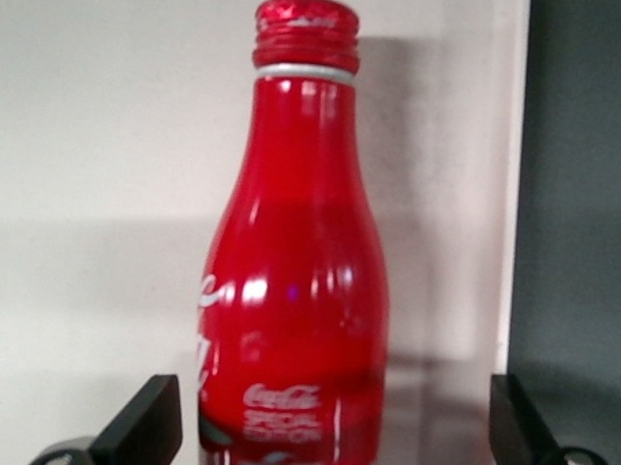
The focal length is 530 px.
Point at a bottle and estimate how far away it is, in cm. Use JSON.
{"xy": [294, 302], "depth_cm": 13.2}
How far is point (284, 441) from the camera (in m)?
0.131
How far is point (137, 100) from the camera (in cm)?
19.4
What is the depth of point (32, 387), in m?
0.204
